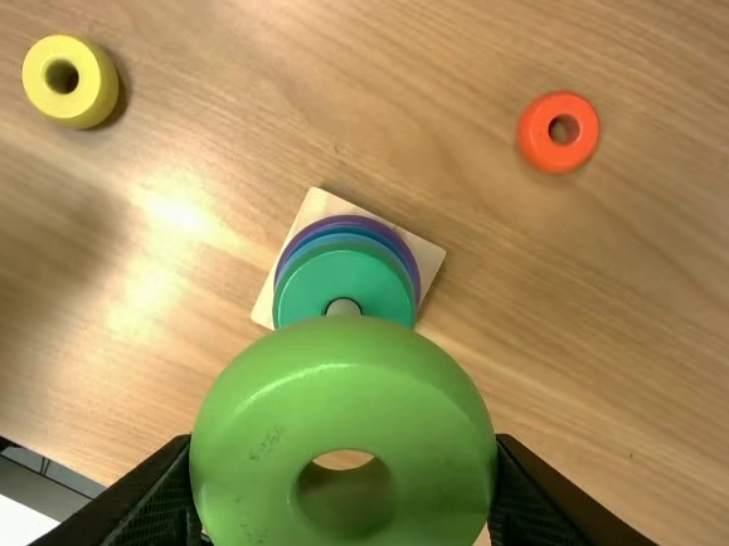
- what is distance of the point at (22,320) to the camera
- 288 mm.
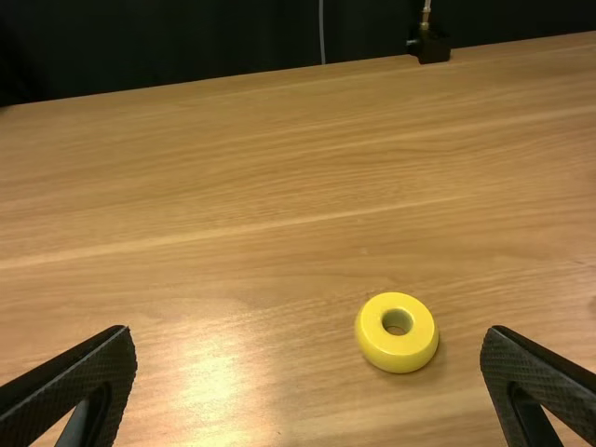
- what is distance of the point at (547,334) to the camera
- 219 mm.
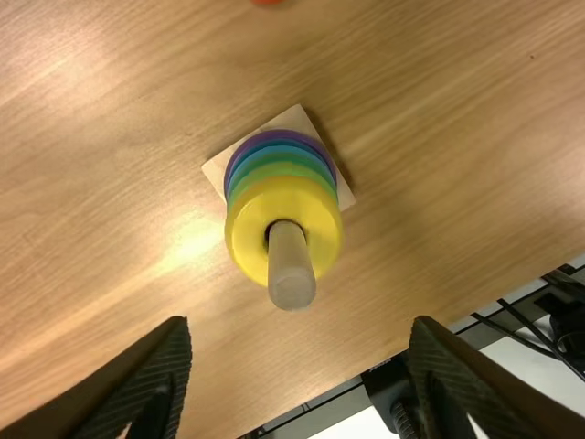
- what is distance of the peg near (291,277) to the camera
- 113 mm.
